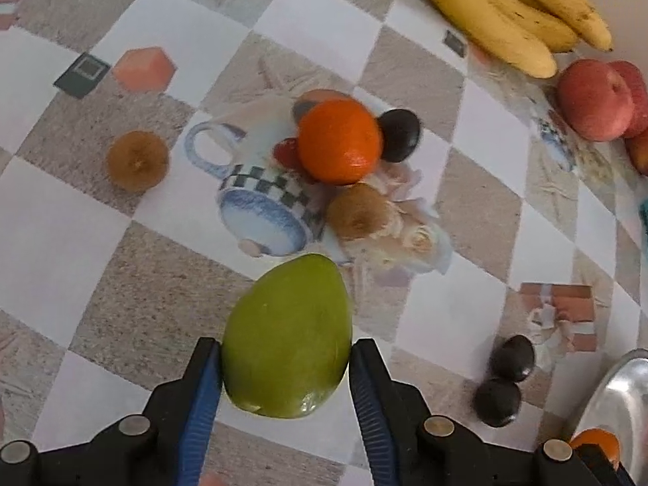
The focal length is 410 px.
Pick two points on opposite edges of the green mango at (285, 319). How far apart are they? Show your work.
Actual size ≈ 4.6 cm
Endpoints: (284, 262), (288, 418)
Size in the image = √((288 − 284)² + (418 − 262)²) = 156 px
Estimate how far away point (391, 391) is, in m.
0.086
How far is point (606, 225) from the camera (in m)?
0.270
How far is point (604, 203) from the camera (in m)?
0.276
